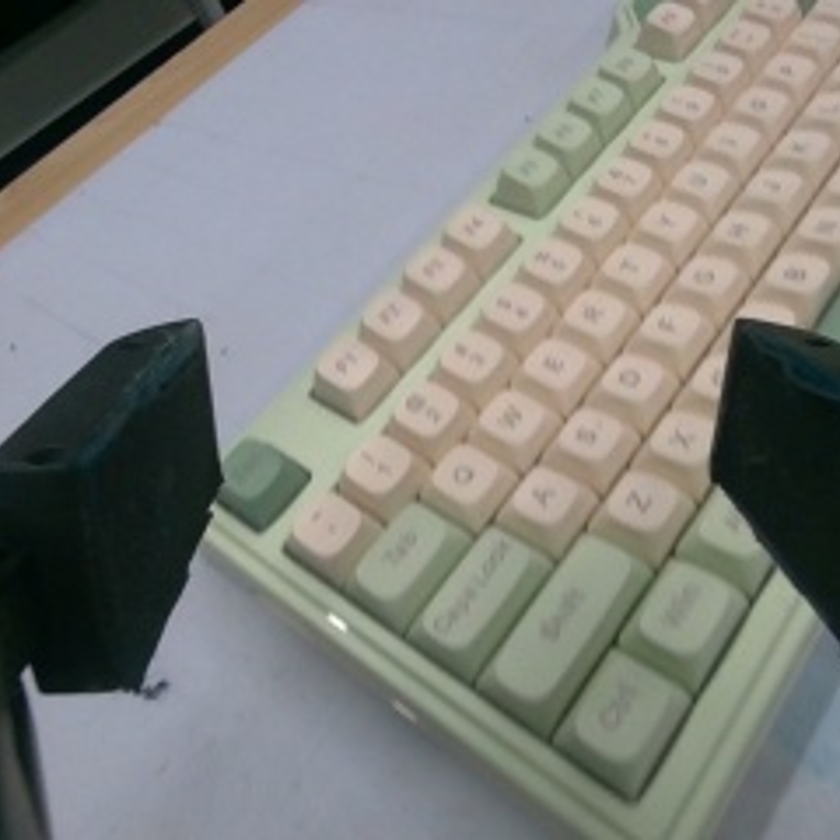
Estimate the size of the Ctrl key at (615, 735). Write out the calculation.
Actual size ≈ 2.1 cm
Endpoints: (592, 771), (656, 675)
Size in pixels = √((656 − 592)² + (771 − 675)²) = 115 px
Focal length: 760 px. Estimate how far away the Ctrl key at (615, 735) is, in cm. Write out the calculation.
Distance from the camera = focal length × actual size / size in pixels = 760 × 2.1 / 115 = 13.9 cm
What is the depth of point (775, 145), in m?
0.224
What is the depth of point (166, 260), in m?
0.323
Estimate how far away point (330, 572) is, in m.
0.173
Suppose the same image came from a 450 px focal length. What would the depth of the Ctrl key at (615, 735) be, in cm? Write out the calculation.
Distance from the camera = focal length × actual size / size in pixels = 450 × 2.1 / 115 = 8.2 cm
